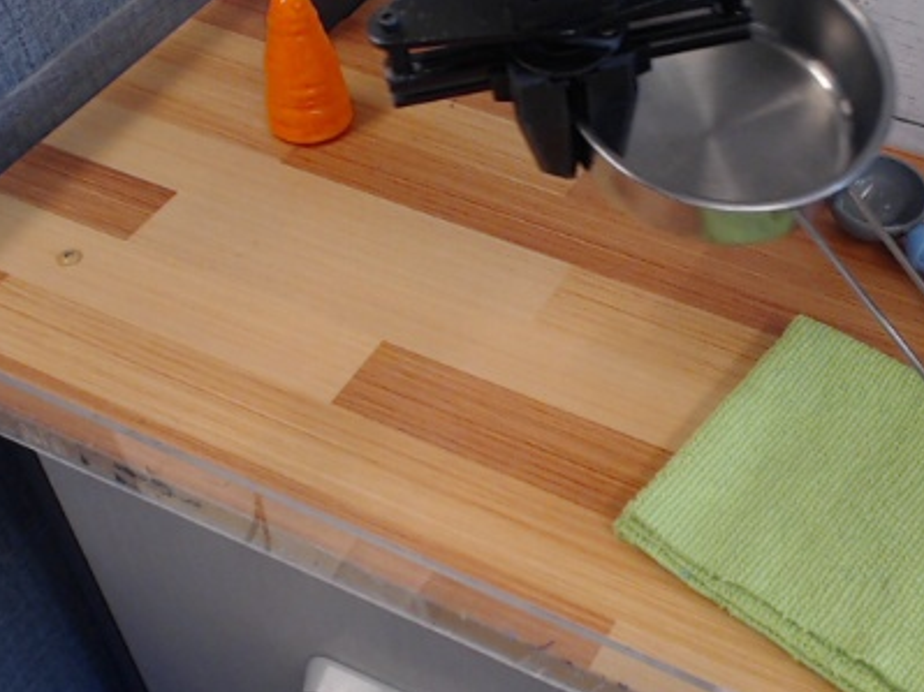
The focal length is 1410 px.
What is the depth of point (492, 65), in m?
0.384
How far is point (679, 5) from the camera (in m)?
0.388
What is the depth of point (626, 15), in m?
0.368
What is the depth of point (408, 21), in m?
0.368
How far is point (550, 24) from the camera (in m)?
0.364
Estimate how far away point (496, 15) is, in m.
0.367
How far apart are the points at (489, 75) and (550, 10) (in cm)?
3.5
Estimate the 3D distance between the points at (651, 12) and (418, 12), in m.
0.064
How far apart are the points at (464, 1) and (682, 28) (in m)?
0.060
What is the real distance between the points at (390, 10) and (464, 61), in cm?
2.5
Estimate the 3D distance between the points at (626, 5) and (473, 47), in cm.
4.7
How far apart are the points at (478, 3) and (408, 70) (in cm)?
2.9
